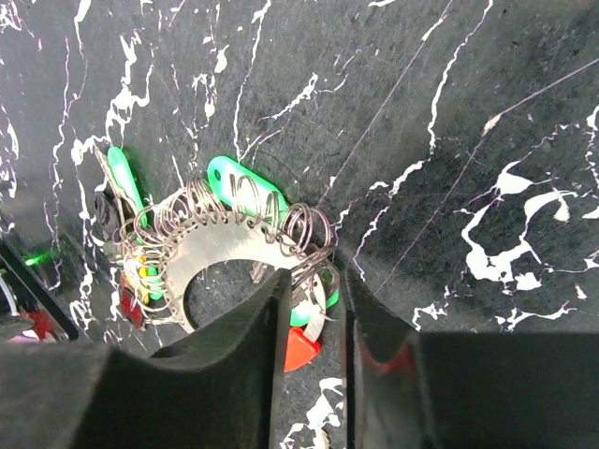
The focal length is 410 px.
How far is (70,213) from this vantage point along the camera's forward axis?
0.308 m

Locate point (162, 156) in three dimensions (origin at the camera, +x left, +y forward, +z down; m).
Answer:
(0.071, 0.220, -0.036)

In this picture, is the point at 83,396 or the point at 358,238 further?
the point at 358,238

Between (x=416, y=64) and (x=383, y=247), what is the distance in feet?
0.221

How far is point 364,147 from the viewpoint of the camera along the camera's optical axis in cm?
14.7

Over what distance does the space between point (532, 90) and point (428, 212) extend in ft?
0.165

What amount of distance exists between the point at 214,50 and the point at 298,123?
4.9 centimetres

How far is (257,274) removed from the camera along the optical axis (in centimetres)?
20.5

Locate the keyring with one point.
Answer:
(218, 247)

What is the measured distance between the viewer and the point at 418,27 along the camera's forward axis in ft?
0.398

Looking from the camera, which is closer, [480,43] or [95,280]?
[480,43]

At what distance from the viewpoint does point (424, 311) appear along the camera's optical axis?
0.155 meters

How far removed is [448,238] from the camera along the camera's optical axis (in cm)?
13.9

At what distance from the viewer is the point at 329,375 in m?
0.202

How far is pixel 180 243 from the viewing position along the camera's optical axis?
22.3cm

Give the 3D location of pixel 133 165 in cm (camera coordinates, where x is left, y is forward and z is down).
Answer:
(9.3, 23.8, -3.4)

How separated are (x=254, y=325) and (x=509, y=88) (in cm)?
9.6

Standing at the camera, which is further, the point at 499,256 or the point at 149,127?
the point at 149,127
